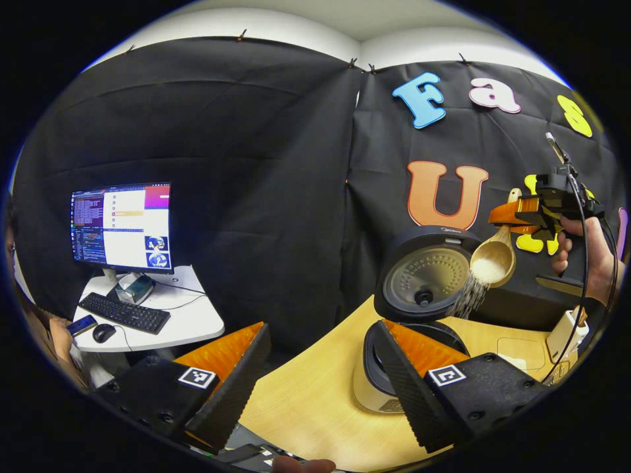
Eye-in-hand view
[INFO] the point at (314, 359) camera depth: 41.2 cm
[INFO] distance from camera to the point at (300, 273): 89.0 cm
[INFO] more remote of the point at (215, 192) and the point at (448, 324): The point at (215, 192)
